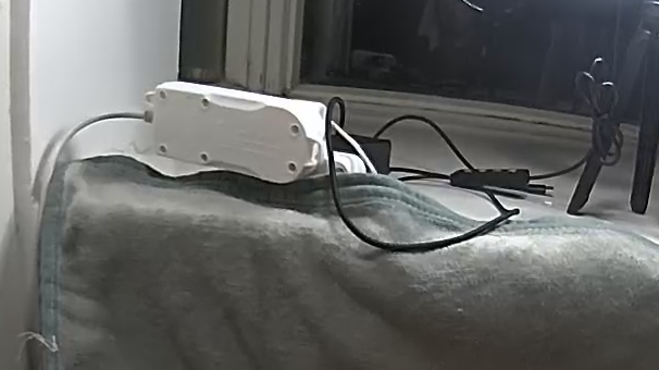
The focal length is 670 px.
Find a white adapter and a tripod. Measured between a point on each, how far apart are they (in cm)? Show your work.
White adapter: at (218, 128), depth ≈ 44.1 cm
Tripod: at (653, 70), depth ≈ 45.3 cm
Offset across the image ≈ 33.8 cm
Depth offset = 45.3 - 44.1 = 1.2 cm
Straight-line distance = sqrt(offset across the image^2 + depth offset^2) = sqrt(33.8^2 + 1.2^2) = 33.8 cm
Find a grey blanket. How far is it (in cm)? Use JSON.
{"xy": [223, 330], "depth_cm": 43.6}
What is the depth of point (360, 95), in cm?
116.0
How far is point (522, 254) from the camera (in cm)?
39.0
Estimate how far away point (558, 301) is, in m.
0.38
